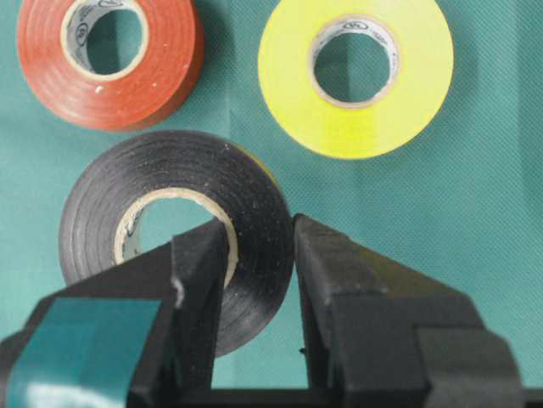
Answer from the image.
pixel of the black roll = column 255, row 195
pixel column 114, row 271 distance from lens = 10.1 cm
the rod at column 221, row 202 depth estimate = no rod in view
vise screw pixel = not in view
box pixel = no box in view
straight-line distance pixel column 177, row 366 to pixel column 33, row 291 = 18.0 cm
